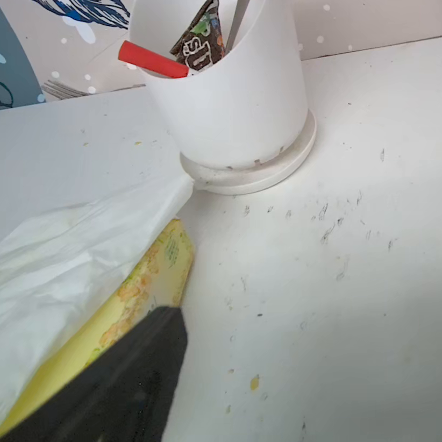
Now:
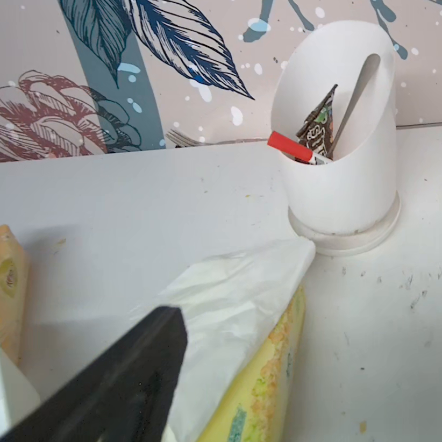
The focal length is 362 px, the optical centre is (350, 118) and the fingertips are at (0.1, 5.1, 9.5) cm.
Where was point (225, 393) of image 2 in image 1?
[33, 374]
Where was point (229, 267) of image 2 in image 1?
[75, 218]
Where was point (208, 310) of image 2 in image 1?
[27, 272]
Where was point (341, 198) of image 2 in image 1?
[231, 119]
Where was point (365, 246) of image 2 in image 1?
[272, 178]
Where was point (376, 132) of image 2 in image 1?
[258, 24]
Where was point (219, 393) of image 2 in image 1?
[21, 376]
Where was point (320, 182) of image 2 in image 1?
[199, 100]
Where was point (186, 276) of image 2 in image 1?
[15, 236]
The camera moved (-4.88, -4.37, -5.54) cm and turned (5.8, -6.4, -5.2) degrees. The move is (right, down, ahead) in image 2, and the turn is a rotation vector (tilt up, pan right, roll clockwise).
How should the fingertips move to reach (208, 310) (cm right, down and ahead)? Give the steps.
Same point in image 1: (27, 272)
Lens distortion: small
With the camera's turn undone = (27, 272) rotated by (-5.8, 6.4, 5.2) degrees = (69, 274)
Shift in x = 69 − 208 = -139 px
Pixels from centre = 69 − 350 = -281 px
Depth = (focal length × move right − pixels from centre × move ahead) ÷ shift = (362 × (-4.88) − (-281) × (-5.54)) ÷ (-139) = (-1766.56 − 1556.74) ÷ (-139) = -3323.3 ÷ (-139) = 23.9 cm
Right of the camera ≈ -9.4 cm
Down from the camera ≈ 11.9 cm
Offset = (right, down, depth) − fingertips = (-9.4, 11.9, 23.9) − (0.1, 5.1, 9.5) = (-9.5, 6.8, 14.4) cm
Is that point where the fingertips would close? no
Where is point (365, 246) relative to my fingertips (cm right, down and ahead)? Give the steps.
Same point in image 1: (272, 178)
Lens distortion: small
With the camera's turn undone = (272, 178) rotated by (-5.8, 6.4, 5.2) degrees = (306, 209)
Shift in x = 306 − 365 = -59 px
Pixels from centre = 306 − 350 = -44 px
Depth = (focal length × move right − pixels from centre × move ahead) ÷ shift = (362 × (-4.88) − (-44) × (-5.54)) ÷ (-59) = (-1766.56 − 243.76) ÷ (-59) = -2010.32 ÷ (-59) = 34.1 cm
Right of the camera ≈ 1.5 cm
Down from the camera ≈ 11.3 cm
Offset = (right, down, depth) − fingertips = (1.5, 11.3, 34.1) − (0.1, 5.1, 9.5) = (1.4, 6.2, 24.6) cm
Is that point where the fingertips would close? no
